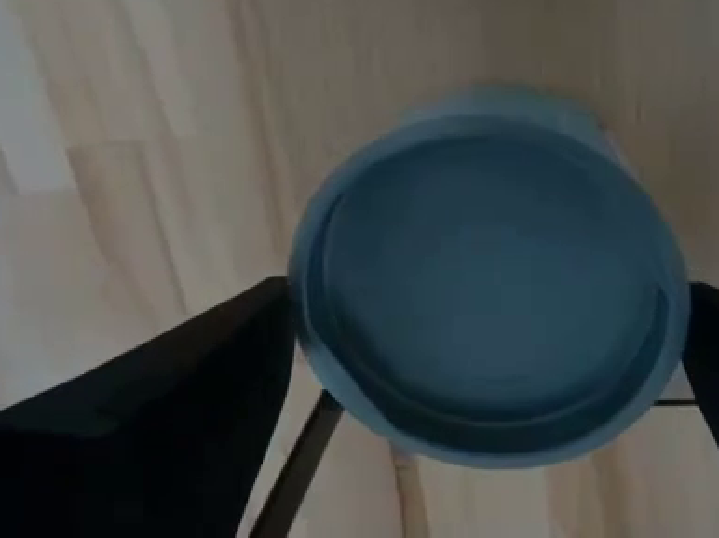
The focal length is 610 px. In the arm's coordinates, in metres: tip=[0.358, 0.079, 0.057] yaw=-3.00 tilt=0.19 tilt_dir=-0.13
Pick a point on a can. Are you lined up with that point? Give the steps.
Can: at (487, 272)
Spot straight below the gripper: (501, 314)
Error right in the image ~ -0.003 m
Error up in the image ~ 0.008 m
Image right, in the arm's axes = (cos(yaw), sin(yaw)) = (cos(-3.00), sin(-3.00)) = (-0.990, -0.141)
Image up, in the arm's axes = (-sin(yaw), cos(yaw)) = (0.141, -0.990)
Move = error right * image right + error up * image up = -0.003 * (-0.990, -0.141) + 0.008 * (0.141, -0.990) = (0.004, -0.007) m
Target = tip + move = (0.358, 0.079) + (0.004, -0.007) = (0.362, 0.072) m
Distance to move = sqrt(0.004**2 + (-0.007)**2) = 0.008 m
Lined up (within 0.02 m)? 0.008 < 0.02, so yes
